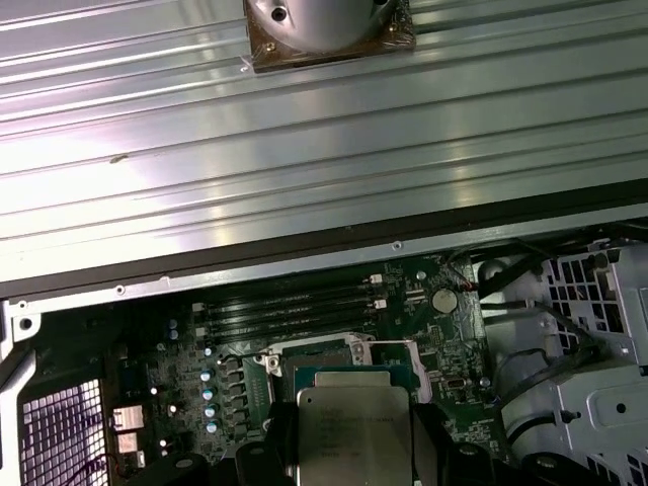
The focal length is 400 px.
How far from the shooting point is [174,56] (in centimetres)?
40.1

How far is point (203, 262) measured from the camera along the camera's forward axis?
7.72 inches

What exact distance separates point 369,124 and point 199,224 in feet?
0.62

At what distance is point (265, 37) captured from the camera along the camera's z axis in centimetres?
38.6

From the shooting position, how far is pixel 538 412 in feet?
1.10

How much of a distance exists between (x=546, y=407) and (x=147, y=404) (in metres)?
0.33

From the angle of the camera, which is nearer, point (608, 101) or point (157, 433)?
point (157, 433)

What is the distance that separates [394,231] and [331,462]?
0.10 m

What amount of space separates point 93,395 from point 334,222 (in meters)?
0.24

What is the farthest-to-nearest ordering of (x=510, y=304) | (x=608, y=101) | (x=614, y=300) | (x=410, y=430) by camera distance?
(x=608, y=101) → (x=510, y=304) → (x=614, y=300) → (x=410, y=430)

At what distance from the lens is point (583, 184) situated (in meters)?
0.37

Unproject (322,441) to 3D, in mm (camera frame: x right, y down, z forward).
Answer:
(0, 71, 147)

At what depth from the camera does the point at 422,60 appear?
0.39 m

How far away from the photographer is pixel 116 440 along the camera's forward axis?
1.000ft

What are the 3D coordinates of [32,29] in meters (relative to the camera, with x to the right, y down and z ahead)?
(-0.298, -0.226, 0.409)

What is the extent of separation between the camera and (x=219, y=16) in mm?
404

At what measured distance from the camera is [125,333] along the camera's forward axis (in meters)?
0.34

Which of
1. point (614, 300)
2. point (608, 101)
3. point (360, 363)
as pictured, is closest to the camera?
point (614, 300)

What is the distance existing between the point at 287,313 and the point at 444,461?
9.38 inches

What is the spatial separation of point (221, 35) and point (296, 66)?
0.09m

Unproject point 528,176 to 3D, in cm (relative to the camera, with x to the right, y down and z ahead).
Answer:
(19.4, -6.8, 37.5)

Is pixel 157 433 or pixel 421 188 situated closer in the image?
pixel 157 433
